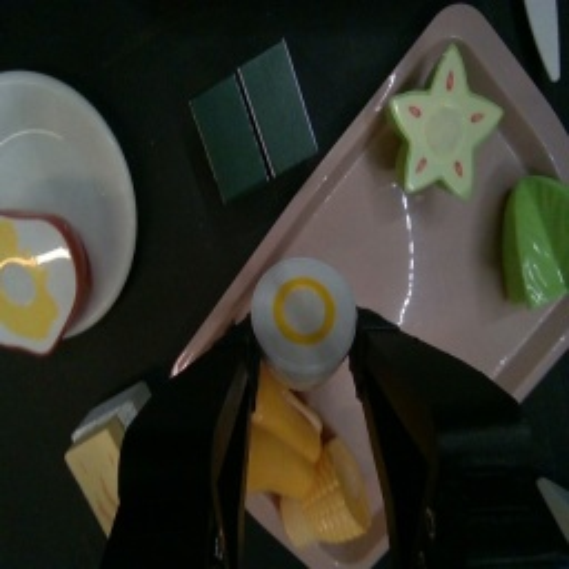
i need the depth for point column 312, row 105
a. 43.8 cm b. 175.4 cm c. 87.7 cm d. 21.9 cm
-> d.
